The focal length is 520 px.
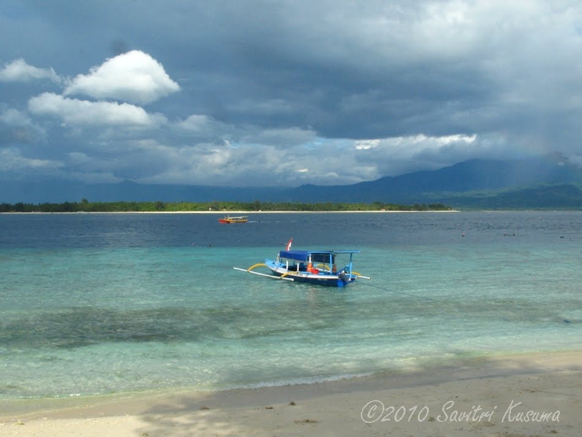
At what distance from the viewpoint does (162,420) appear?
13891 mm

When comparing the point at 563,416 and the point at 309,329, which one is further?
the point at 309,329

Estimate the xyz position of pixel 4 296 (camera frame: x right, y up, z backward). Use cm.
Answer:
(-2073, -563, -3741)

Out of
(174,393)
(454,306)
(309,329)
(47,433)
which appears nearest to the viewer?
(47,433)

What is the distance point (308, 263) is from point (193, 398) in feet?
94.4

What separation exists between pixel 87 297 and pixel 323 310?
17369 millimetres

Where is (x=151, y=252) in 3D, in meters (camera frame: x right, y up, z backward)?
(-19.32, -4.76, -71.62)

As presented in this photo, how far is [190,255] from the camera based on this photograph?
6850cm

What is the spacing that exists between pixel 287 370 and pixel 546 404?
9003mm

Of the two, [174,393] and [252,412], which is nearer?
[252,412]

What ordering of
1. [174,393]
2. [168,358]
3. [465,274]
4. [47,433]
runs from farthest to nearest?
[465,274] > [168,358] > [174,393] > [47,433]

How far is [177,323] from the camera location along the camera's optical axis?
28.5m

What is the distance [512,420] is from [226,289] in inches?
1167

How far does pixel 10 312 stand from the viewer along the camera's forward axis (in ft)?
104

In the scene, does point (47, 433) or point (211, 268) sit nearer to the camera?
point (47, 433)

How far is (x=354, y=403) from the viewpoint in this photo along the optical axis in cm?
1484

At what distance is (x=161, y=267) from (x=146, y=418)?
42158 millimetres

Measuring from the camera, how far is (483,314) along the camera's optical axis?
30.7 metres

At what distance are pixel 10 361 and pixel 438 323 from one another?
2073 centimetres

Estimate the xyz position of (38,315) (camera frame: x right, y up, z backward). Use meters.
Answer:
(-14.93, -5.76, -30.53)

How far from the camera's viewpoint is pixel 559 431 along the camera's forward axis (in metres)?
11.9

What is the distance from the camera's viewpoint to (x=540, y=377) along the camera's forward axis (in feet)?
55.9

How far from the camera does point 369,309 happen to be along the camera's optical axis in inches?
1294
